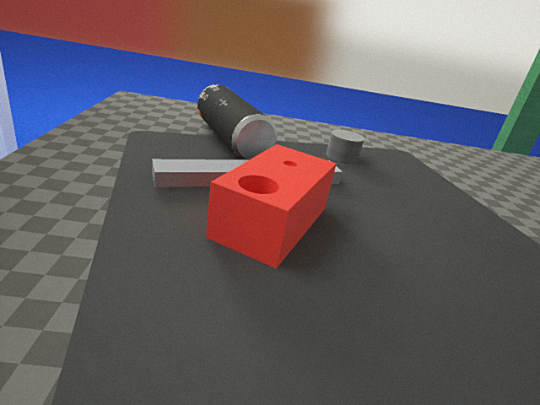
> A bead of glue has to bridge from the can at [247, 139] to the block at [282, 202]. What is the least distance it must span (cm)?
~6 centimeters
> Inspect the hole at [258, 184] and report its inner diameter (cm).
~3 centimeters
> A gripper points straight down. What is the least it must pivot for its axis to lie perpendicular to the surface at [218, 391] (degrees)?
~0°
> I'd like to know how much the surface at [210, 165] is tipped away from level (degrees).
~0°
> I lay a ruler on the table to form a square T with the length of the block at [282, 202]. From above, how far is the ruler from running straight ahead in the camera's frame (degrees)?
~64°
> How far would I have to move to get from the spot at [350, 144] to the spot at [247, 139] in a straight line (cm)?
~13 centimeters
